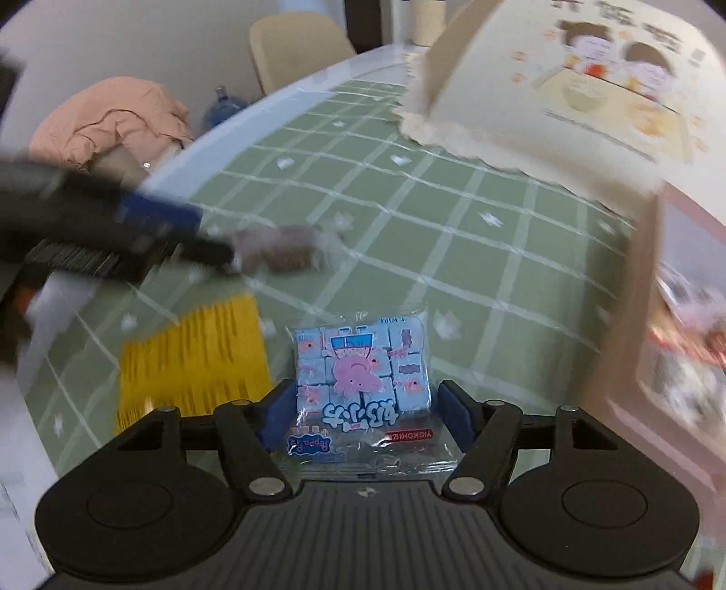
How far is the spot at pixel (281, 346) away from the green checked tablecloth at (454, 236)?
roughly 13.5 cm

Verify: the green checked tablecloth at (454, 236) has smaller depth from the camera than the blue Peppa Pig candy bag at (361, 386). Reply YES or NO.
NO

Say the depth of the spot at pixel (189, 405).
roughly 15.0 cm

